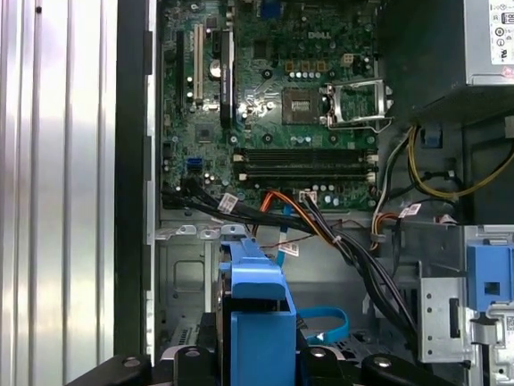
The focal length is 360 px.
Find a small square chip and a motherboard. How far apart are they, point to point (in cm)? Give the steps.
Small square chip: pixel (301, 104), depth ≈ 40.5 cm
Motherboard: pixel (249, 64), depth ≈ 40.9 cm
Difference in the image plane ≈ 7.5 cm
Depth difference = 40.9 - 40.5 = 0.4 cm
Total distance = sqrt(difference in the image plane^2 + depth difference^2) = sqrt(7.5^2 + 0.4^2) = 7.5 cm
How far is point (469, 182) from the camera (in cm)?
40.0
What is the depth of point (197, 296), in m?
0.413
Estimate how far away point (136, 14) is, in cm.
24.9
